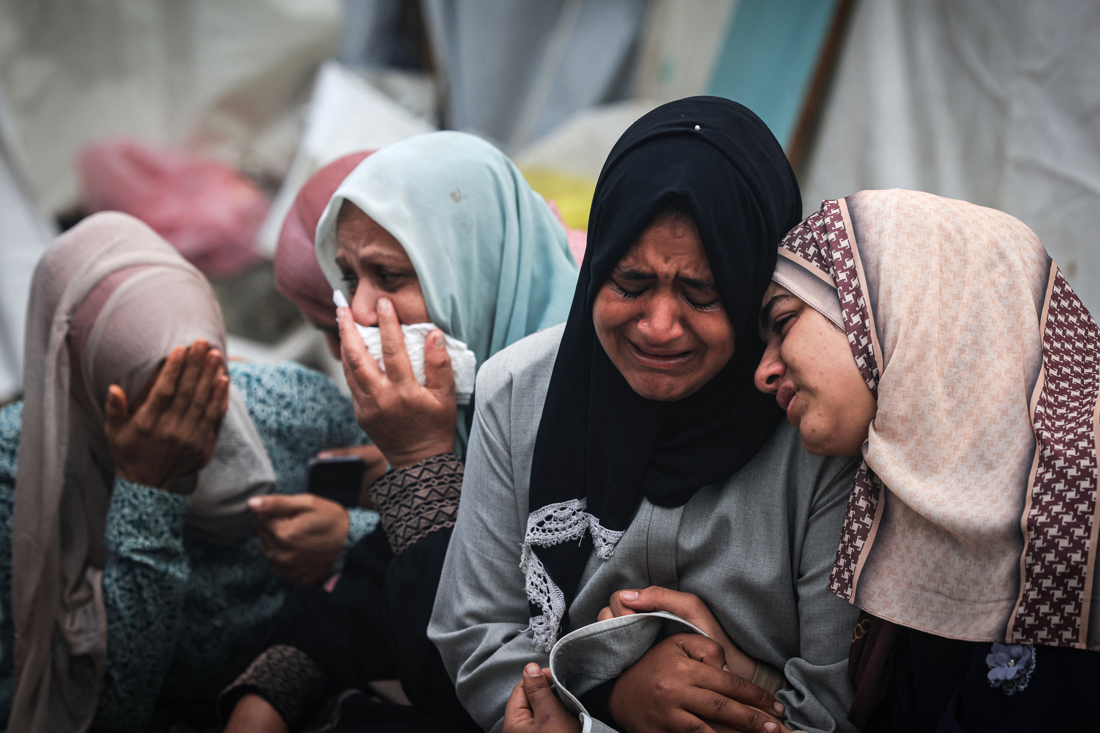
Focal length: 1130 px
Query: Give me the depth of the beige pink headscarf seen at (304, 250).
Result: About 124.0 centimeters.
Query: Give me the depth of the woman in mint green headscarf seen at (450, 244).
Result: About 106.8 centimeters.
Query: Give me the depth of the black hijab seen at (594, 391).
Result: About 90.2 centimeters.
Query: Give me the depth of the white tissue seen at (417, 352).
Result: About 107.3 centimeters.
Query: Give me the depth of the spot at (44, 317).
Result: About 110.9 centimeters.
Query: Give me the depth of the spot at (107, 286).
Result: About 109.5 centimeters.
